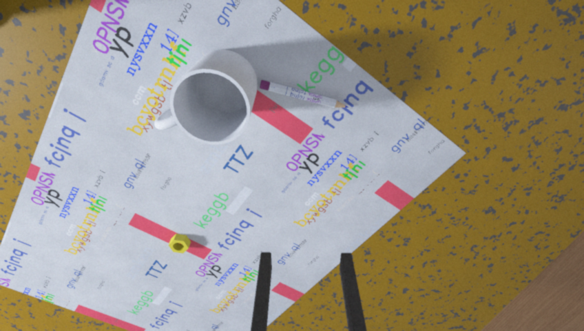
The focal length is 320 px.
Q: Which way is the mug at (213, 98), left or right of the gripper jaws?
A: left
Q: the nut at (178, 246) less than 0.3 m from the end effector fingertips
Reply YES or NO.
A: NO
Q: How far left or right should I steer the arm to line up with the point at (423, 107)? A rough figure will do.
A: right 0.15 m
Q: Give the along-axis distance from the fingertip plane to the pencil at (300, 94). A rough figure will do.
A: 0.26 m
Q: The point at (43, 7), left of the hand or right of it?
A: left
Q: Gripper vs the point at (437, 54) in the camera picture: move up or move down to point straight at it?
A: up
